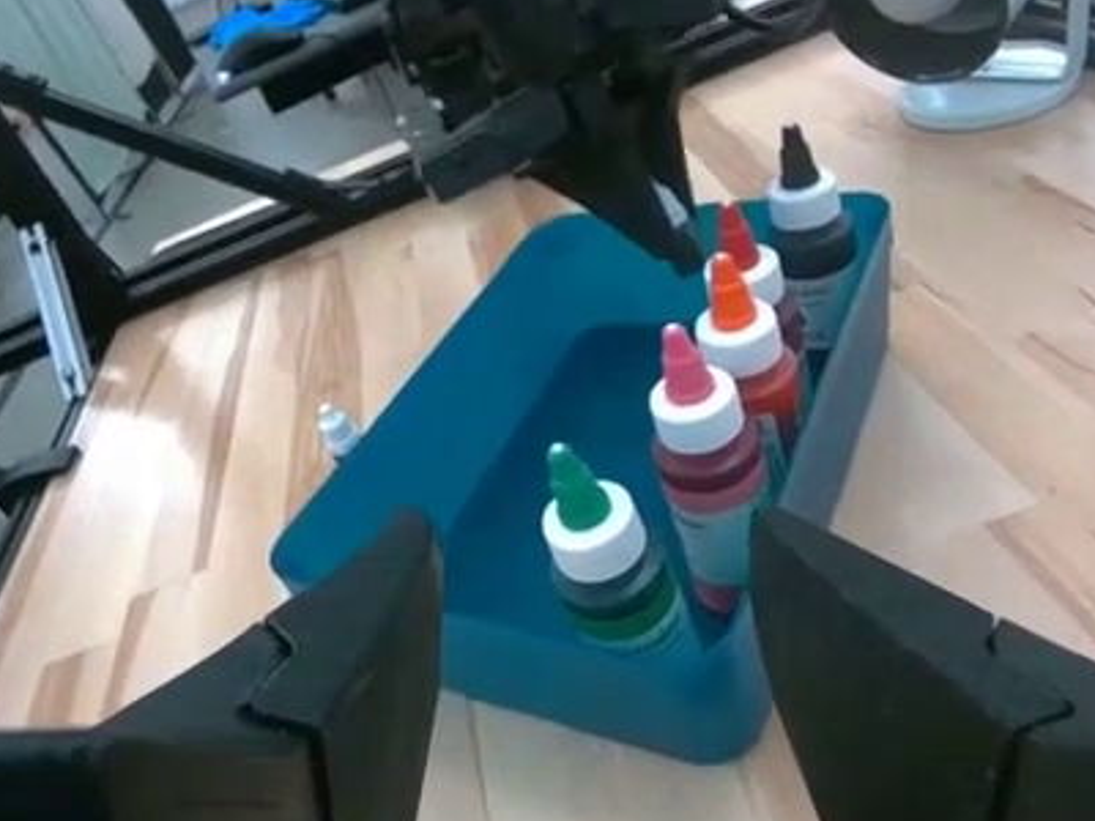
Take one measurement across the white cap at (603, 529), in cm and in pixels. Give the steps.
True span ≈ 2.6 cm
Endpoints: (553, 553), (637, 514)
Span in the image = √((637 - 553)² + (553 - 514)²) = 93 px
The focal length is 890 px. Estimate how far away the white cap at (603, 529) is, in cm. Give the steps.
Distance = focal length × true span / span in the image = 890 × 2.6 / 93 = 24.9 cm
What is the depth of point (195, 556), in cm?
47.6
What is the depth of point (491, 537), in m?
0.408
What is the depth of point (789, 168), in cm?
35.4
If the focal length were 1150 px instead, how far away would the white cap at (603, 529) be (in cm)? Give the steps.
Distance = focal length × true span / span in the image = 1150 × 2.6 / 93 = 32.2 cm
